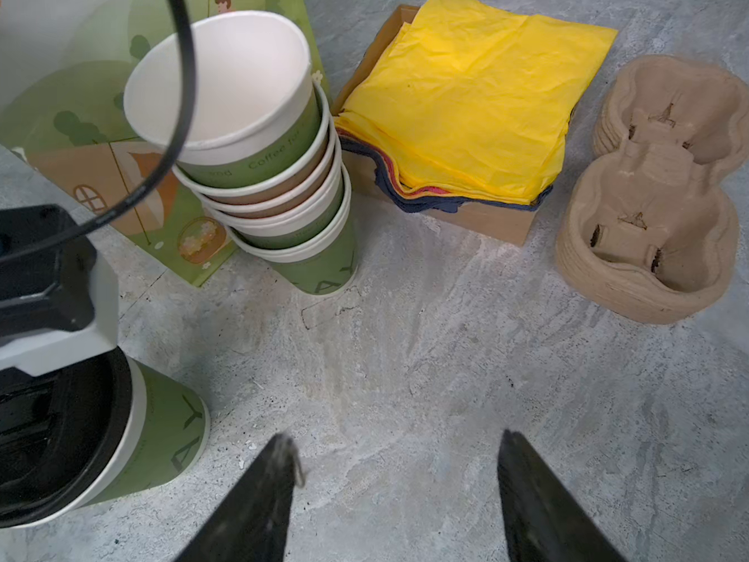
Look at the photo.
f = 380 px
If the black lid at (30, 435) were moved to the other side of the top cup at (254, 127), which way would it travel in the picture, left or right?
Right.
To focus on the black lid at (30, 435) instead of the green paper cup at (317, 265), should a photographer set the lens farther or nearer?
Nearer.
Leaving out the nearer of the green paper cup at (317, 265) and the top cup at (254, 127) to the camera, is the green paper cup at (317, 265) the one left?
Yes.
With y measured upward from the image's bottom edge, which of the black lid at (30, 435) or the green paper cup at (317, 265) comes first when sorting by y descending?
The green paper cup.
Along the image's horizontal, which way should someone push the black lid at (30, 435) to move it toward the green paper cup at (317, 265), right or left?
Right.
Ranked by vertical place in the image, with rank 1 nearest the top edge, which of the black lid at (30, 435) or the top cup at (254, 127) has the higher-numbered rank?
The black lid.
